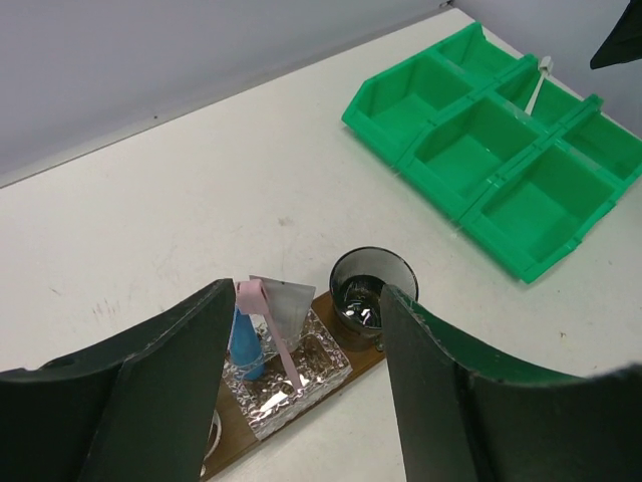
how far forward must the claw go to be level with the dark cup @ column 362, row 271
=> 15.7 centimetres
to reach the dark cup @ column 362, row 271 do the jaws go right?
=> Yes
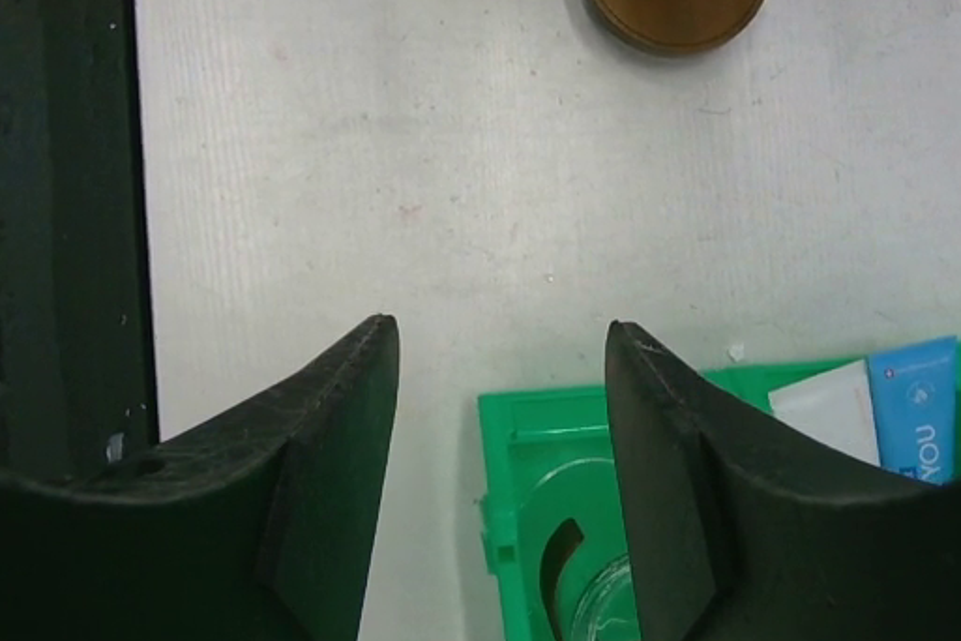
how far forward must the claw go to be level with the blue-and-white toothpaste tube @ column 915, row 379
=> 9.0 centimetres
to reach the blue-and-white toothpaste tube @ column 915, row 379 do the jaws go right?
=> Yes
